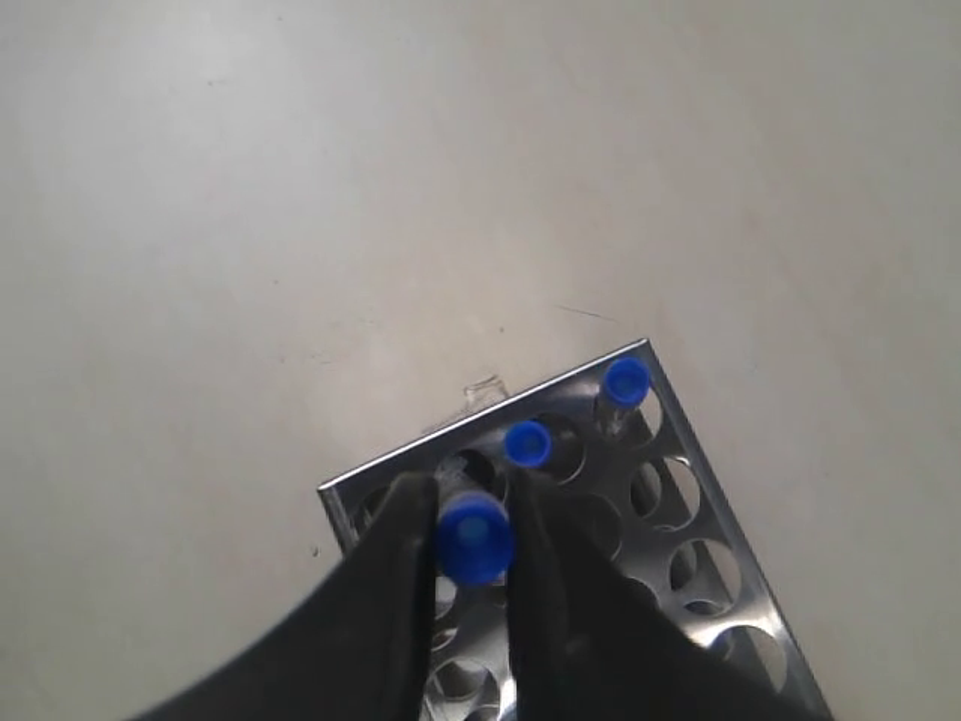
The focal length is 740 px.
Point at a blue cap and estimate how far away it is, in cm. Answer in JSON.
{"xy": [475, 539], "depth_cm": 11.1}
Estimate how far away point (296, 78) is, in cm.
32.8
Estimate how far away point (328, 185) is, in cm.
32.0
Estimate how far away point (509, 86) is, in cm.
33.4
